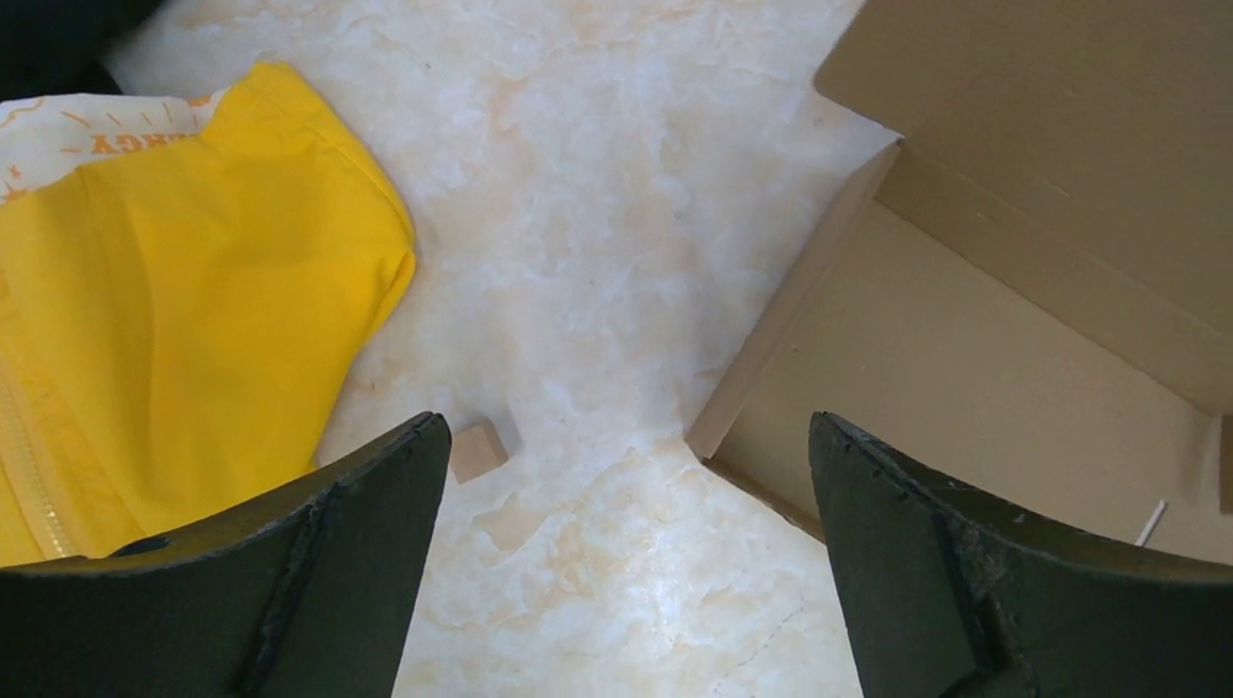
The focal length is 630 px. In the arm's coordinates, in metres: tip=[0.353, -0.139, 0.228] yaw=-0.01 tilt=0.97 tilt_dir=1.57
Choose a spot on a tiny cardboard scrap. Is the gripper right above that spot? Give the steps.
Tiny cardboard scrap: pixel (477, 457)
Spot straight below the gripper: (630, 422)
Gap right in the picture ~ -0.080 m
Gap up in the picture ~ -0.019 m
Picture right, in the arm's axes = (cos(yaw), sin(yaw)) = (cos(-0.01), sin(-0.01)) = (1.000, -0.010)
Picture up, in the arm's axes = (-sin(yaw), cos(yaw)) = (0.010, 1.000)
Move = gap right * picture right + gap up * picture up = -0.080 * (1.000, -0.010) + (-0.019) * (0.010, 1.000) = (-0.080, -0.018) m
Target = tip + move = (0.353, -0.139) + (-0.080, -0.018) = (0.273, -0.157) m
Length of the move = sqrt((-0.080)**2 + (-0.018)**2) = 0.082 m
Lined up (within 0.02 m)? 0.082 >= 0.02, so no
